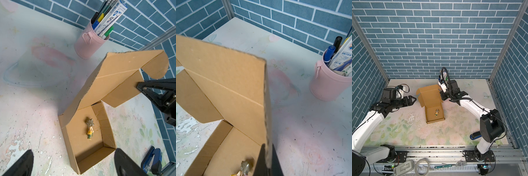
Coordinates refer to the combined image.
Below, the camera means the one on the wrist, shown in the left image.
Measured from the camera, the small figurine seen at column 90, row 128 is 34.9 centimetres away.
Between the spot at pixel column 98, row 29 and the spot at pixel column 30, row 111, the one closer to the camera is the spot at pixel column 30, row 111.
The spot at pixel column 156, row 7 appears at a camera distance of 56.2 centimetres.
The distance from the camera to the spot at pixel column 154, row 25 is 66.7 centimetres.
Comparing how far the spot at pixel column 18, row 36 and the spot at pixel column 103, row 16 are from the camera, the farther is the spot at pixel column 103, row 16.
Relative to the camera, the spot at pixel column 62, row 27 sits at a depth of 45.6 centimetres.
